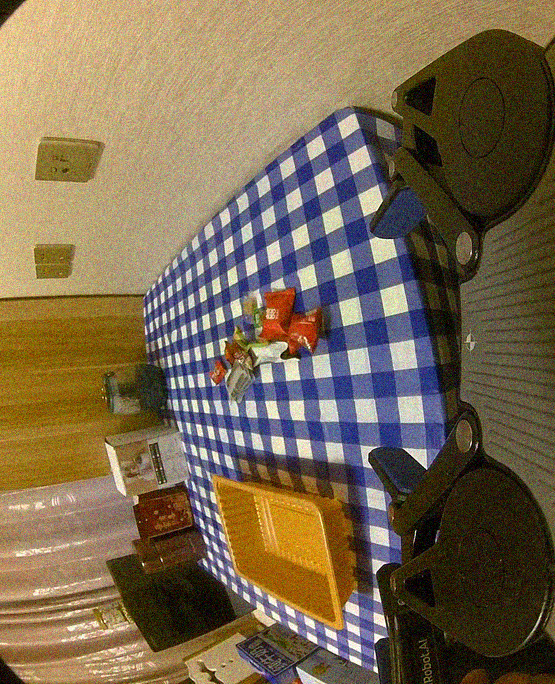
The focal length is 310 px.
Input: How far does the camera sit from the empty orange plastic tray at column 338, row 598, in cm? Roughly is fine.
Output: 31
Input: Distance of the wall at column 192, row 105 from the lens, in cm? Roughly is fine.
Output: 28
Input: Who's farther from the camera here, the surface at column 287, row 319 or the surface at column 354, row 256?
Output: surface at column 287, row 319
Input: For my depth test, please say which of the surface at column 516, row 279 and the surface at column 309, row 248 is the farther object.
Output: surface at column 309, row 248
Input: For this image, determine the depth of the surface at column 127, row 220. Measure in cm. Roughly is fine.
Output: 49
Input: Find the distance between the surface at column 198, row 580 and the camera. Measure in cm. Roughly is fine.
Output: 85
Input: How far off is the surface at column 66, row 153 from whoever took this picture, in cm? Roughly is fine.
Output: 27
